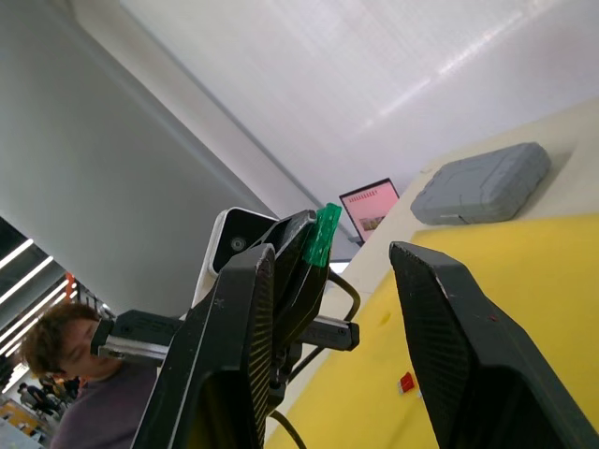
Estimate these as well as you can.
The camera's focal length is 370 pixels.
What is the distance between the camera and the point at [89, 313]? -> The depth is 37 inches.
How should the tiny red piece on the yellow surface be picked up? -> Pinch it gently between the fingertips so that it doesn't slip or get crushed.
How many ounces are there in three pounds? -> There are 48 ounces in three pounds.
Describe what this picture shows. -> A tilted view past black gripper fingers shows a table with a yellow surface, a grey case, a pink sign or screen, another black mechanical device with green tape on it, and a person at the lower left.
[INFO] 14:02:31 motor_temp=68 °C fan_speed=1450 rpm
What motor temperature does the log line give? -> 68 °C
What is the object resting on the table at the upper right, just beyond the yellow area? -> It is a closed grey case with rounded corners.
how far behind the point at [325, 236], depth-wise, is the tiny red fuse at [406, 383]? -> by 10 inches
